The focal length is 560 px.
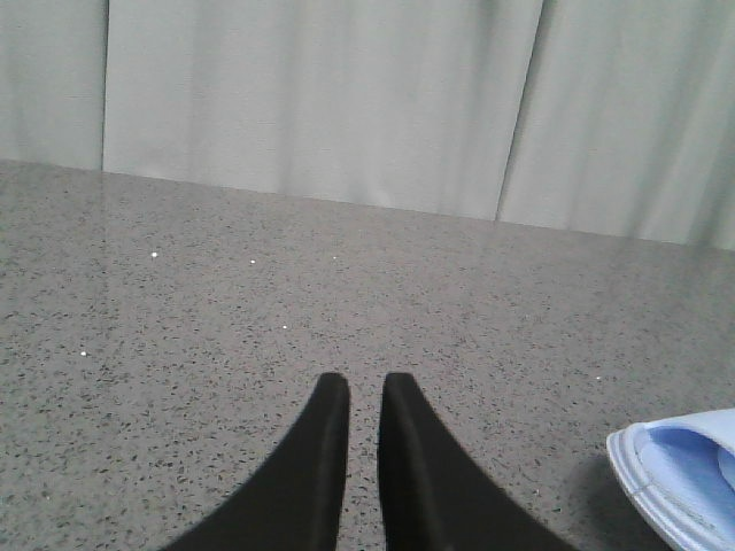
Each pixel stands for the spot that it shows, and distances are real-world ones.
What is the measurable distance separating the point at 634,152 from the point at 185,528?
0.656 meters

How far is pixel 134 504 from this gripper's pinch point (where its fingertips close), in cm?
15.7

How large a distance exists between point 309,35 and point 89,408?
1.461 ft

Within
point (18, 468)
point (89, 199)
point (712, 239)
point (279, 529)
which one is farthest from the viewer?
point (712, 239)

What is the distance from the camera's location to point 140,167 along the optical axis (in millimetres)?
596

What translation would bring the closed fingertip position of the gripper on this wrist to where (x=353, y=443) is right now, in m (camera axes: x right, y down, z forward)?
(-0.007, 0.061, 0.162)

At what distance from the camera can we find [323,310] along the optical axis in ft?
1.303

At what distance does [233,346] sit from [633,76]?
0.567 m

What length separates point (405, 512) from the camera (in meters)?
0.080

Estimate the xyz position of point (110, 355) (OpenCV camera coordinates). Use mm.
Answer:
(-140, 56, 310)

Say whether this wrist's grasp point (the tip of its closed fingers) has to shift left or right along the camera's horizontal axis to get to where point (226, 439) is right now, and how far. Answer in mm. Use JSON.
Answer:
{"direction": "left", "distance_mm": 66}

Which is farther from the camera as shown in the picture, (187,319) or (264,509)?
(187,319)

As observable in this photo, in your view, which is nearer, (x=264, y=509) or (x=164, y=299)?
(x=264, y=509)

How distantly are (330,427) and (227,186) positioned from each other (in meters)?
0.558

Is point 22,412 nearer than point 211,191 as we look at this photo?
Yes

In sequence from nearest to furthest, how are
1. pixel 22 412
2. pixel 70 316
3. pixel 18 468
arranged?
pixel 18 468 < pixel 22 412 < pixel 70 316

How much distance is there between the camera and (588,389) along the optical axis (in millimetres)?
362

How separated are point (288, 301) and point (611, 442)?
22.4 centimetres

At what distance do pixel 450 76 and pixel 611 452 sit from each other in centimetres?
45.9

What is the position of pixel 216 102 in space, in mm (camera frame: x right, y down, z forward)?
(-154, -152, 578)

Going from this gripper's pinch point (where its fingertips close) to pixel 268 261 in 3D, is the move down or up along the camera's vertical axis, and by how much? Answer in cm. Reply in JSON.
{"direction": "up", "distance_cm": 2.6}

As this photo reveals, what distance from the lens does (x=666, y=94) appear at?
0.672 metres

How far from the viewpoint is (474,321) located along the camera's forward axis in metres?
0.420

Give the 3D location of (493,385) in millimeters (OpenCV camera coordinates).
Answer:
(76, 81, 347)

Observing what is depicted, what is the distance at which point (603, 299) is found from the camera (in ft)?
1.658

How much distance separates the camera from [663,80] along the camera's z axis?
0.667 metres

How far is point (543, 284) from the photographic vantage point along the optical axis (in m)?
0.512
